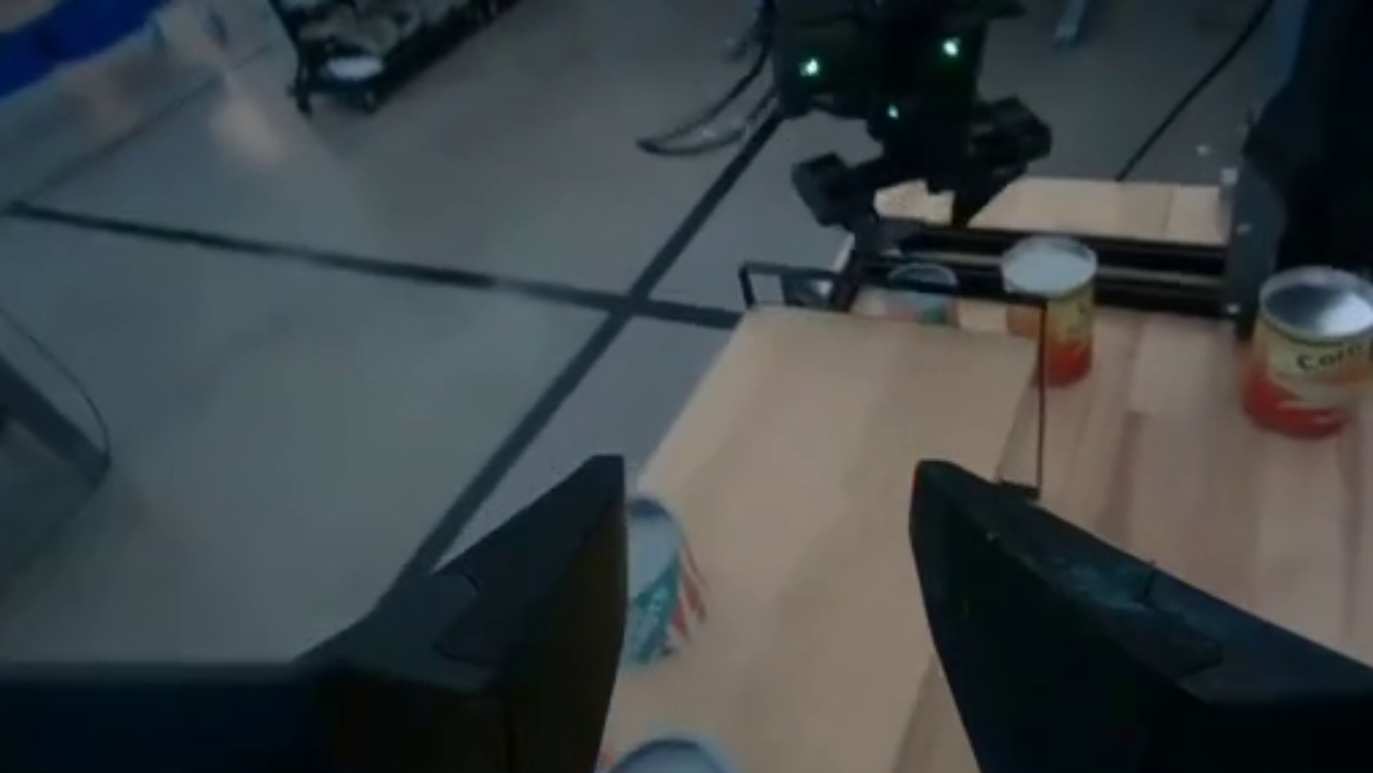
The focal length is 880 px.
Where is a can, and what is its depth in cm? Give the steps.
Location: (1320, 305)
Edges: (1296, 436), (1328, 268)
Size in the image = sqrt((1328 - 1296)^2 + (436 - 268)^2) = 171 px
True size: about 11.7 cm
Distance = focal length * true size / size in the image = 880 * 11.7 / 171 = 60.2 cm
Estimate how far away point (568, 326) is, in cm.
243.4
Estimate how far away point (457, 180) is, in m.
3.276
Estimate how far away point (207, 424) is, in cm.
246.7
